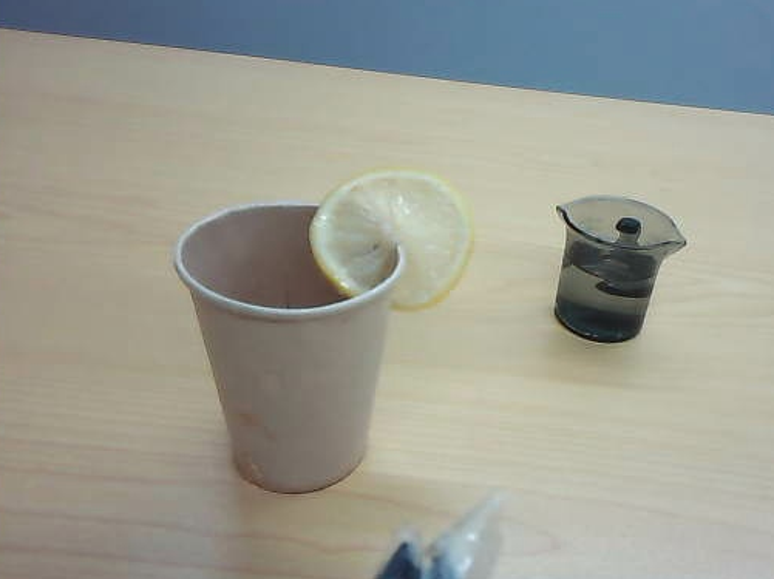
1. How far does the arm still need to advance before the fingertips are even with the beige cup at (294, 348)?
Approx. 119 mm.
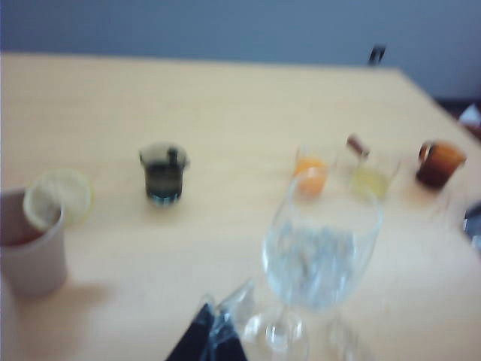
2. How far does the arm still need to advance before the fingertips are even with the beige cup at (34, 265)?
Approx. 166 mm.
